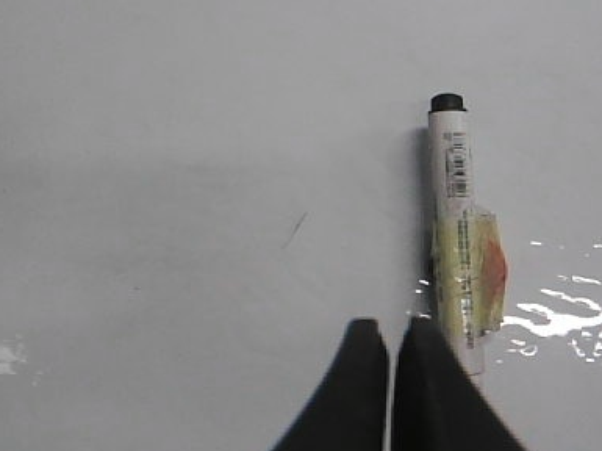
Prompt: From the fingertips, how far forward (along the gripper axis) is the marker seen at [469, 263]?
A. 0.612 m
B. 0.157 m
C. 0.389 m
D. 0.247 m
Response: B. 0.157 m

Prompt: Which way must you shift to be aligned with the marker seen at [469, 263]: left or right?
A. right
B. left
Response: A. right

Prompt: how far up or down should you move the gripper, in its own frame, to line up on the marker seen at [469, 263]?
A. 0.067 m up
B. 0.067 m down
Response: B. 0.067 m down

